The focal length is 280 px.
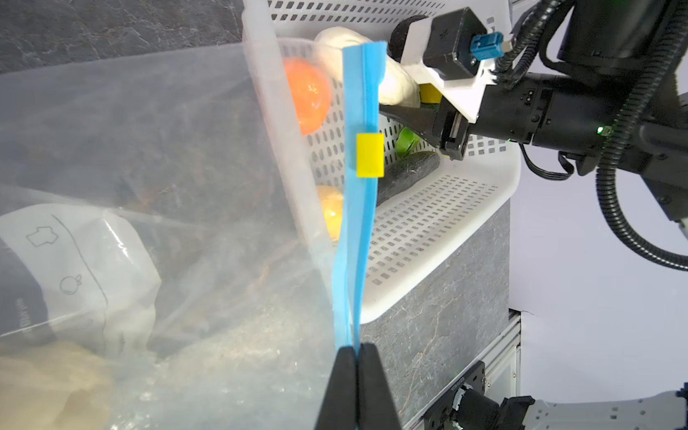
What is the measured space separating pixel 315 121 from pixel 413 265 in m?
0.148

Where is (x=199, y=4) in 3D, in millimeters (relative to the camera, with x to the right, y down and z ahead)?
(-115, -157, 219)

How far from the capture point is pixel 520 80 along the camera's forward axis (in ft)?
0.734

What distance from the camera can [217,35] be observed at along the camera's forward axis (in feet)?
0.751

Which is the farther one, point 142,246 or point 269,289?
point 269,289

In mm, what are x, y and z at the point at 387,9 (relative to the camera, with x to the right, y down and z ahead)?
(48, -209, 295)

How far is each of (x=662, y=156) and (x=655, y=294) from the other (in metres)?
0.560

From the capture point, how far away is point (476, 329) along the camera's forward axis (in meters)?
0.564

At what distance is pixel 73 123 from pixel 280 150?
0.459ft

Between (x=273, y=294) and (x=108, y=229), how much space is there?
139 mm

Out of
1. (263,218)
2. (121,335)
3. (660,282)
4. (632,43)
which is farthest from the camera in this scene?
(660,282)

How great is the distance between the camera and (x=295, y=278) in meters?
0.293

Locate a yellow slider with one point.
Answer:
(369, 155)

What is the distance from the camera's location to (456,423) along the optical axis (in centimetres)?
50.2

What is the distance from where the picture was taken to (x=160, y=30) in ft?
0.673

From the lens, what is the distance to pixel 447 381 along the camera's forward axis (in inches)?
19.69

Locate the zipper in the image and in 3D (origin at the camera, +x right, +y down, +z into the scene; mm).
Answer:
(361,235), at (5, 5, 80)

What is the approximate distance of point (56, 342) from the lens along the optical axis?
18.3cm

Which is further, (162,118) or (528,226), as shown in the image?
(528,226)
